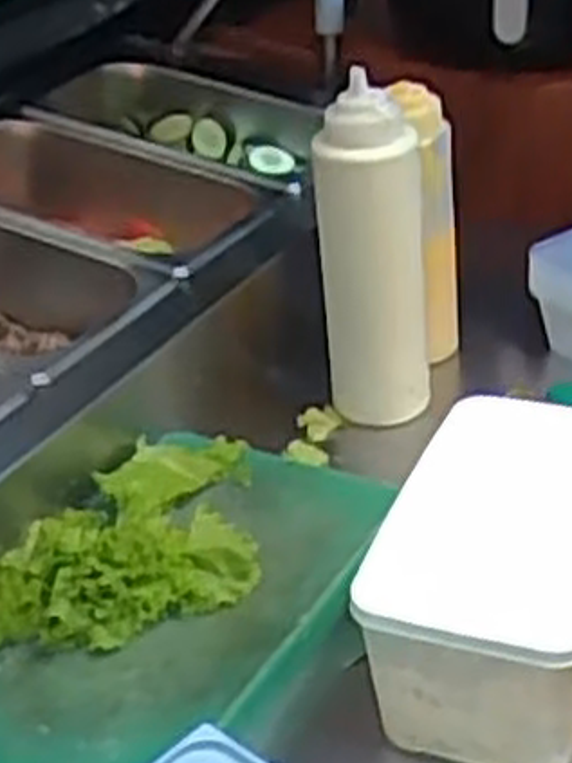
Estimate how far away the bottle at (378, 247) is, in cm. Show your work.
Endpoints: (360, 66), (385, 427)
Physical span ≈ 27.6 cm
Span in pixels = √((385 - 360)² + (427 - 66)²) = 362 px
Focal length ≈ 1300 px
Distance = focal length × physical span / span in pixels = 1300 × 27.6 / 362 = 99.1 cm
